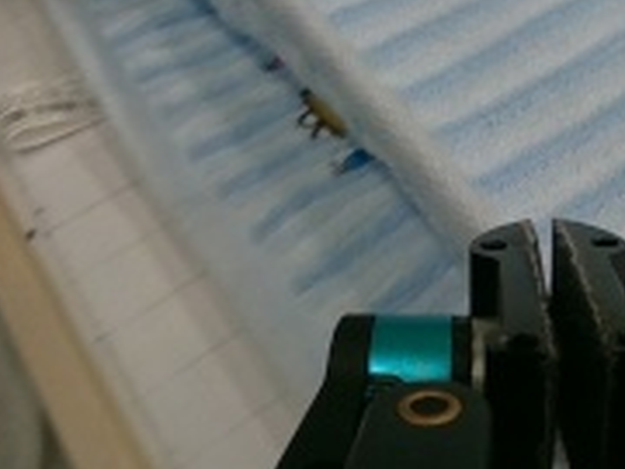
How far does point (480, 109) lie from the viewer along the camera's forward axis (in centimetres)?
19.2

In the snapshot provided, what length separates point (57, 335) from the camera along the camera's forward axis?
0.180 metres

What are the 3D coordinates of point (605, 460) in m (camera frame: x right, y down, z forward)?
(0.029, 0.023, 0.072)

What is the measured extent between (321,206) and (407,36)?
6.5 centimetres

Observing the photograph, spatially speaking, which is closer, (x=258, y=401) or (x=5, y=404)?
(x=258, y=401)

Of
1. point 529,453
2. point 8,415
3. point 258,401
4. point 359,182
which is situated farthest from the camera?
point 8,415

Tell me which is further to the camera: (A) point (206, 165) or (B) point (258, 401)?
(A) point (206, 165)

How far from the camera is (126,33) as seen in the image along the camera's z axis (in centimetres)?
25.1

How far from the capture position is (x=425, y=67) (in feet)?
0.680

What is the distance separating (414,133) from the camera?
6.81 inches

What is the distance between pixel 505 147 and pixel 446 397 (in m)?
0.124

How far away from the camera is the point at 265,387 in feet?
0.514

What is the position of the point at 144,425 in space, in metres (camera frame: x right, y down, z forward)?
(-0.032, 0.038, 0.158)

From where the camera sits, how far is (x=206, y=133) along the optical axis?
211 millimetres

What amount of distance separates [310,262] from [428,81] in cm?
6.4

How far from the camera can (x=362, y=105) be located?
184mm

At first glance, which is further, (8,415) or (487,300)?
(8,415)

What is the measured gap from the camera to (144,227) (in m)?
0.195

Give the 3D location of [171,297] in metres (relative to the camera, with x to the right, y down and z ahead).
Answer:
(-0.030, 0.014, 0.178)

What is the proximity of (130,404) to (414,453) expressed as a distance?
0.112 metres

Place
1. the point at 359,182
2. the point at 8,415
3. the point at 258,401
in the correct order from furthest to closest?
the point at 8,415
the point at 359,182
the point at 258,401

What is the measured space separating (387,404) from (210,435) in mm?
92

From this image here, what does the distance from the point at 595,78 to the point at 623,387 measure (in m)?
0.140
